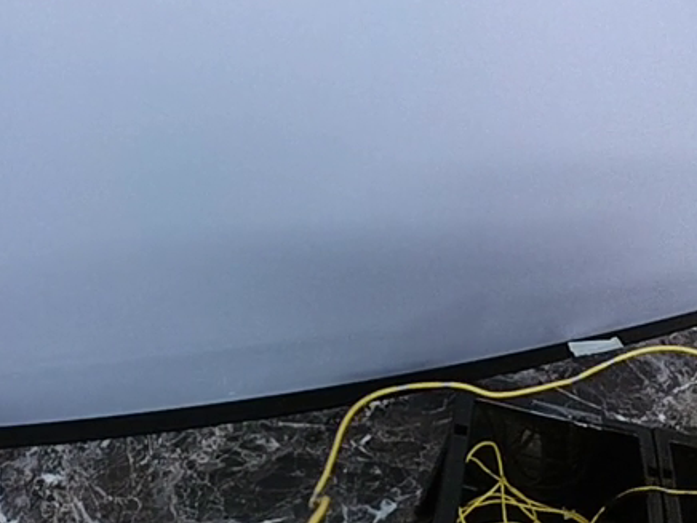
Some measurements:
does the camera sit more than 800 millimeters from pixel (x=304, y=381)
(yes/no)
No.
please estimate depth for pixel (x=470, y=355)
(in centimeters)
45.0 centimeters.
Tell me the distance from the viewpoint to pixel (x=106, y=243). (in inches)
11.4 inches.
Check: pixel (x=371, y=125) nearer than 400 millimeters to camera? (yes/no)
Yes.
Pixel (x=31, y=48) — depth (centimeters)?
22.0 centimeters.
